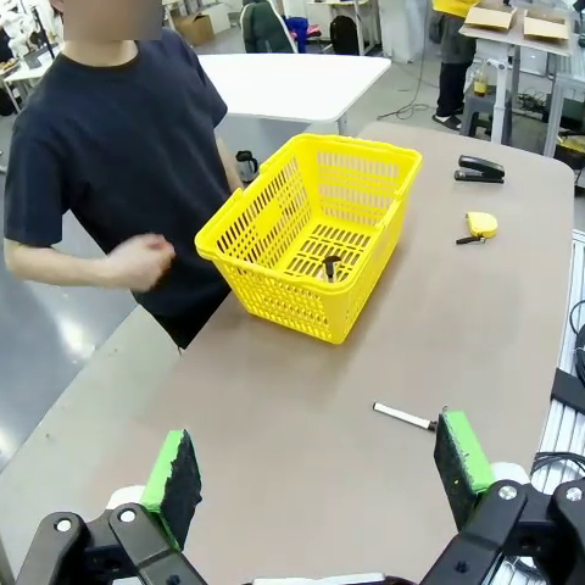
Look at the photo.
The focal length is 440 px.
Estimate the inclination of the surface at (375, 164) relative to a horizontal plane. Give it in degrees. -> 85 degrees
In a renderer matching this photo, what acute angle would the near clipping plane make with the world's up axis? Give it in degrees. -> 48 degrees
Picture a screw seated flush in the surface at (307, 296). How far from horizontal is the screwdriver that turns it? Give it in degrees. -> 15 degrees
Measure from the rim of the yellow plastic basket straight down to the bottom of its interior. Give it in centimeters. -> 18.4 cm
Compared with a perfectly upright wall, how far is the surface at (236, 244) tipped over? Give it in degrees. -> 12 degrees
